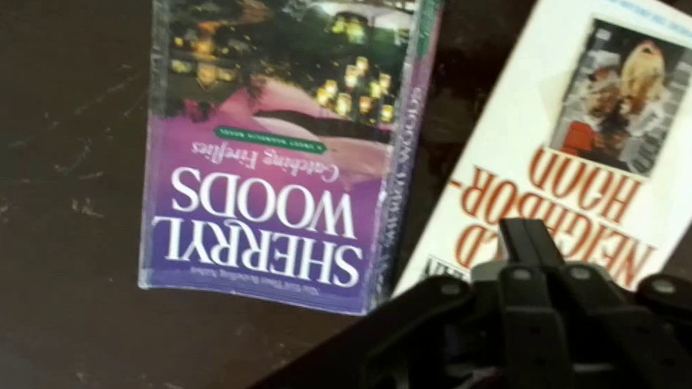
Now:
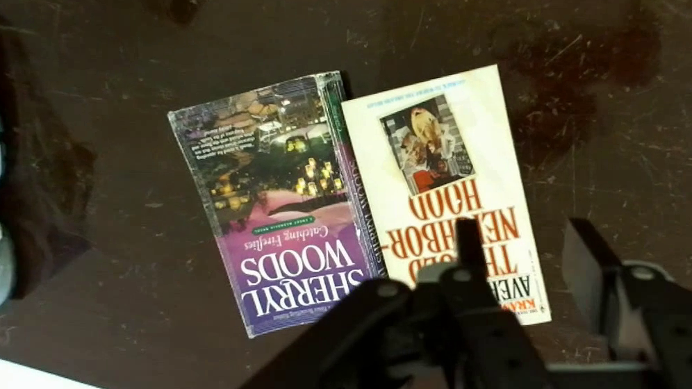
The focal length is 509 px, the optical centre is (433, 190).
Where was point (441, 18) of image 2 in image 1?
out of view
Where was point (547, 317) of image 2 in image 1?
hidden
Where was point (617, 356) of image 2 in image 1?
on the gripper
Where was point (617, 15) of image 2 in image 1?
out of view
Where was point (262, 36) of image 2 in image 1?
out of view
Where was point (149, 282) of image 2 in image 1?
out of view
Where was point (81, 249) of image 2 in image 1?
out of view
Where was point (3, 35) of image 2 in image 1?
out of view
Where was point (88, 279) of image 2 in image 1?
out of view
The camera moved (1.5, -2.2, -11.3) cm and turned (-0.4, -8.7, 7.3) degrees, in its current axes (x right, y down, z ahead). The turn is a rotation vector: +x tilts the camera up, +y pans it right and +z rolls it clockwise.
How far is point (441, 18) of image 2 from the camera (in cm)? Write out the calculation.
Match in image 1: out of view, so can't triangulate
Depth by eye ≈ 33.2 cm
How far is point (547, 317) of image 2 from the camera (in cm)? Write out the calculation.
Match in image 1: hidden, so can't triangulate
Depth by eye ≈ 36.4 cm
